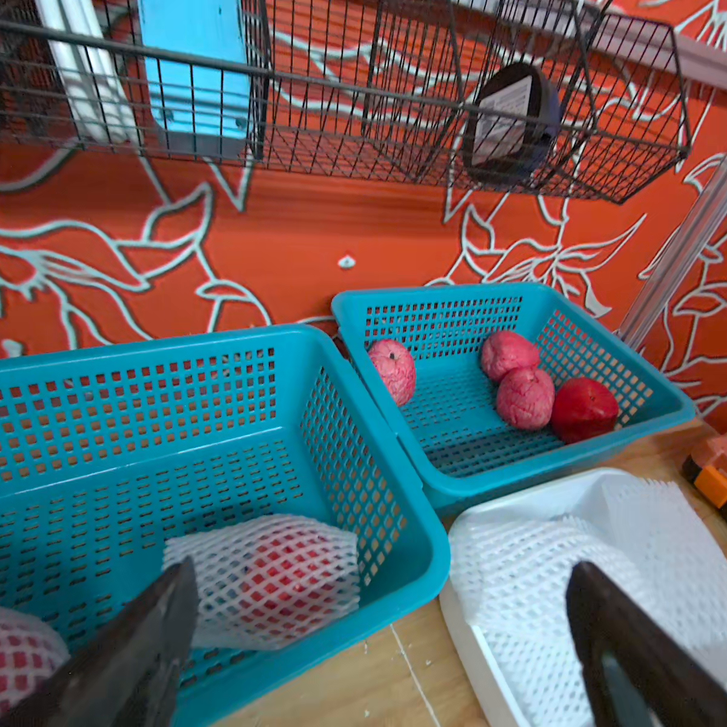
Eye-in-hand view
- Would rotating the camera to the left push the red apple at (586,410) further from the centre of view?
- Yes
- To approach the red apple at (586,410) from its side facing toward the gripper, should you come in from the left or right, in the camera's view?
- Left
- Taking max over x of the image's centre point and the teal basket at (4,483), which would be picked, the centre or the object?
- The centre
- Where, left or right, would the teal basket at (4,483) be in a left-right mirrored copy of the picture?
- Right
